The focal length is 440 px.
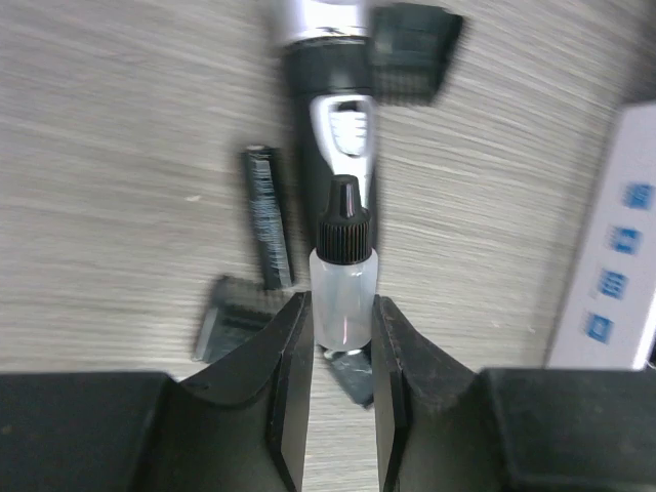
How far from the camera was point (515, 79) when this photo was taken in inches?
10.10

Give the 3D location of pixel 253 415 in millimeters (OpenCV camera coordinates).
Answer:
(-10, 24, 63)

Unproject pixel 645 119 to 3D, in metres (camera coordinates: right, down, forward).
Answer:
(0.203, -0.081, 0.272)

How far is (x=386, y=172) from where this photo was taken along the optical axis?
0.782ft

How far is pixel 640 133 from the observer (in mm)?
274

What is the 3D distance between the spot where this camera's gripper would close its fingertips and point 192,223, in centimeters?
9.2

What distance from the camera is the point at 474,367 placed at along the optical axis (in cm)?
28.8

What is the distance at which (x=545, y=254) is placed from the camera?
0.960 feet

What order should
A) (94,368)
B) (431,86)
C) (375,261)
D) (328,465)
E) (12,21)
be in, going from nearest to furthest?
1. (375,261)
2. (12,21)
3. (94,368)
4. (431,86)
5. (328,465)

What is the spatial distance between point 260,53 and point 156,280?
0.114 meters

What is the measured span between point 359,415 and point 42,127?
0.215 meters

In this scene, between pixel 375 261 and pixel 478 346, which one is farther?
pixel 478 346

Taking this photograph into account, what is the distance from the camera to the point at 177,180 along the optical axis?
201 millimetres

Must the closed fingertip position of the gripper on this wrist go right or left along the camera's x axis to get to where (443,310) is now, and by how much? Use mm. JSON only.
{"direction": "right", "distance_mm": 68}

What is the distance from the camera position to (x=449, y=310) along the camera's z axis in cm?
27.1

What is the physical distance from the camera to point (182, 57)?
193 mm

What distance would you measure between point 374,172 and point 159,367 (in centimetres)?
13.7

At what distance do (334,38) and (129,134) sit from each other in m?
0.095

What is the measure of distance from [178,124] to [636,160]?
0.273 metres

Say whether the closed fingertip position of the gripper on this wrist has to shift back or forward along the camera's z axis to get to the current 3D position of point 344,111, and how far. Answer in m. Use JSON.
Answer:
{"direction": "forward", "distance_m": 0.032}

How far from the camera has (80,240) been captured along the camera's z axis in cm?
19.2

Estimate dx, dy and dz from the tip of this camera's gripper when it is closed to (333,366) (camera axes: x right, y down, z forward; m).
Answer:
(0.000, 0.046, 0.089)

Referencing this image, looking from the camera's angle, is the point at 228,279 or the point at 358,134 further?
the point at 228,279

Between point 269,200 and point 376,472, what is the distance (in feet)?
0.615

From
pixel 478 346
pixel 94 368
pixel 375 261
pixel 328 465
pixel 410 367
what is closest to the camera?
pixel 410 367

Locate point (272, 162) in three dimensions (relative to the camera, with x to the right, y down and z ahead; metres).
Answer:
(-0.025, -0.037, 0.199)

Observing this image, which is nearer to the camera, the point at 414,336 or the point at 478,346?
the point at 414,336
